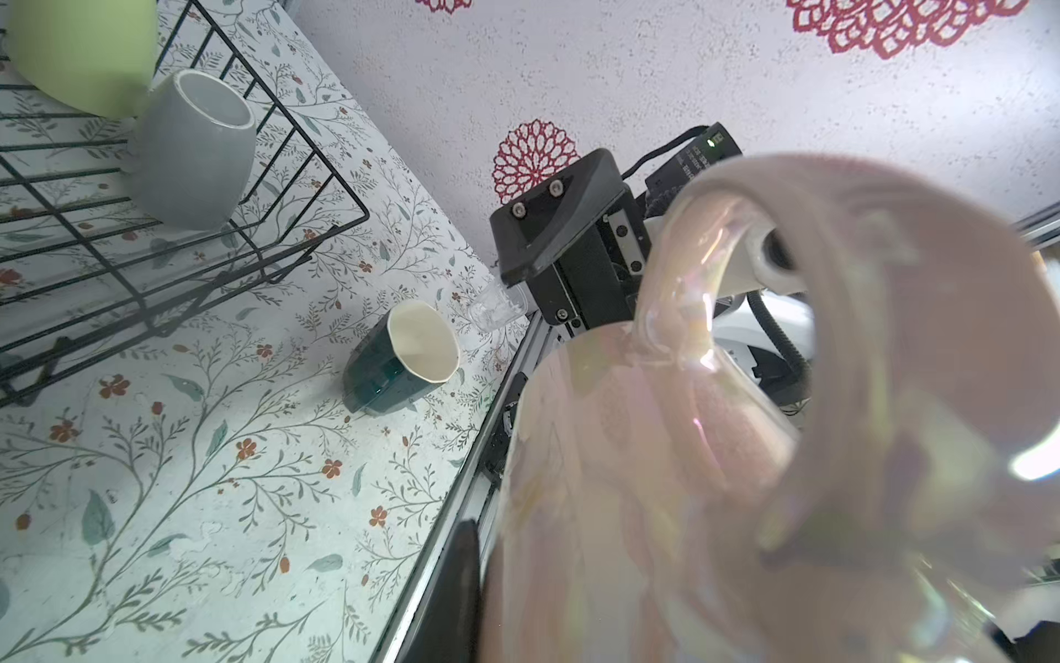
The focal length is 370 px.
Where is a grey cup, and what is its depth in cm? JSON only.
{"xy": [189, 162], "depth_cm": 28.9}
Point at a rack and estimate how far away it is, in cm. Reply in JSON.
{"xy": [112, 298], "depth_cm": 28.9}
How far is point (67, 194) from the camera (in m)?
0.299
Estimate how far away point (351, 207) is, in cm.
53.5
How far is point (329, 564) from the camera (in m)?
0.314
